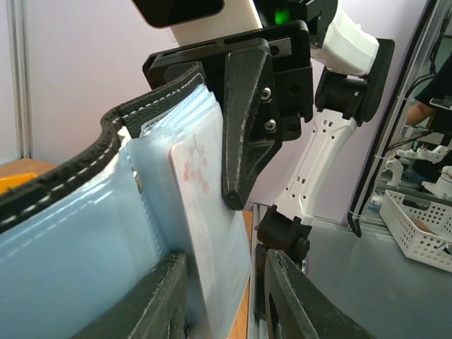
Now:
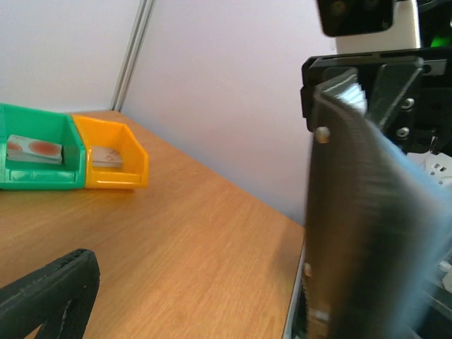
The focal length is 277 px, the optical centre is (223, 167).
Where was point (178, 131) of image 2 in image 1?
hidden
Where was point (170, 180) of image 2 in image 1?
hidden
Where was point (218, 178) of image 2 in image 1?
hidden
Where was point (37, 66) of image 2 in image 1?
out of view
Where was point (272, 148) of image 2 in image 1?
hidden
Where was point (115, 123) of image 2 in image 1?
[20, 176]
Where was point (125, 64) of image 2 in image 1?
[17, 107]
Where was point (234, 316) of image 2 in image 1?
hidden
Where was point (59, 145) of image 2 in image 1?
out of view
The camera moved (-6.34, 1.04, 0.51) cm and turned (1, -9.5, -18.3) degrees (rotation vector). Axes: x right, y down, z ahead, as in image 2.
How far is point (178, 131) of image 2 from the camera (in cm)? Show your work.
Match in image 1: hidden, so can't triangulate
Depth ~ 87.4 cm
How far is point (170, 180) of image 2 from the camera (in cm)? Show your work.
Match in image 1: hidden, so can't triangulate
Depth ~ 67.1 cm
